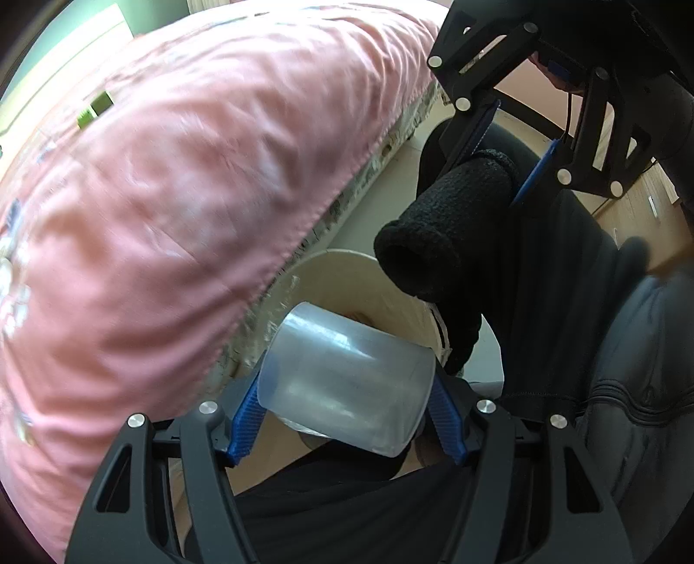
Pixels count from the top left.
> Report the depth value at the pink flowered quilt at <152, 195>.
The depth is 12.9 cm.
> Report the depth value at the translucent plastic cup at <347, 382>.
The depth is 8.3 cm.
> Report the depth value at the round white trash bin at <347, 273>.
The depth is 41.3 cm.
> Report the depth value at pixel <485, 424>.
The depth is 6.5 cm.
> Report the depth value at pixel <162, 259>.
The depth is 13.8 cm.
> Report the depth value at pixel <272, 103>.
The depth is 17.0 cm.
